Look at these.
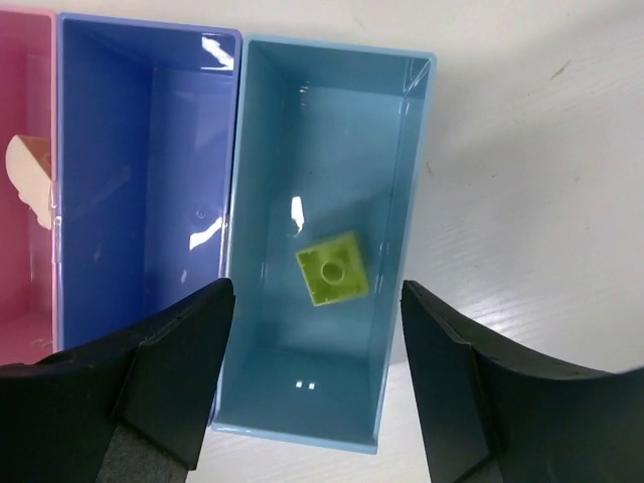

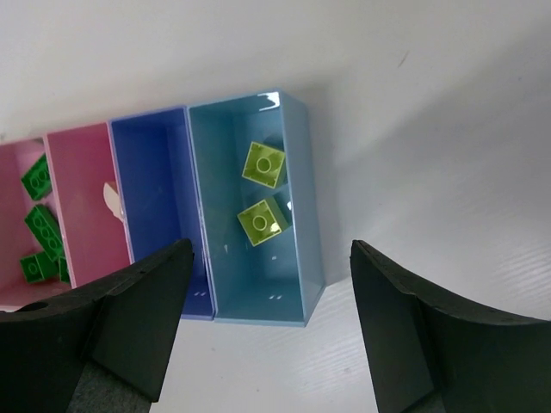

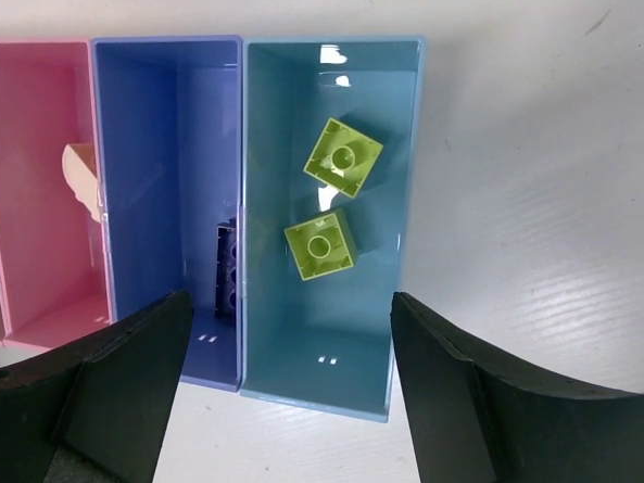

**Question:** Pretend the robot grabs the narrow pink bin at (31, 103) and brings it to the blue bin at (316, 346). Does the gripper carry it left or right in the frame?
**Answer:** Right.

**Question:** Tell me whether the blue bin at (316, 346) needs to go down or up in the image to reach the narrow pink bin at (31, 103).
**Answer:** Up.

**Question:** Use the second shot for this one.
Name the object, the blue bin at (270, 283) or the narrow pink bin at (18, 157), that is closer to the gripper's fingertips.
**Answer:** The blue bin.

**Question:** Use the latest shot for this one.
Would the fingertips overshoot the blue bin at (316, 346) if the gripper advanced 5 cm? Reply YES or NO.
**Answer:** YES.

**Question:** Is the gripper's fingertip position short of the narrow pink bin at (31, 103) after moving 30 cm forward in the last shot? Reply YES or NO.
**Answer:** NO.

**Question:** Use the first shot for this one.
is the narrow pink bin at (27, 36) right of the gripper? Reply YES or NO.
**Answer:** NO.

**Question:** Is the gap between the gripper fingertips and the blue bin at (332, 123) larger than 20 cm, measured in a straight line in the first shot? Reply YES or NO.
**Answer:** NO.

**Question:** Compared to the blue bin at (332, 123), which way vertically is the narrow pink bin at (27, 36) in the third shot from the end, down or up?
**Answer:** Up.

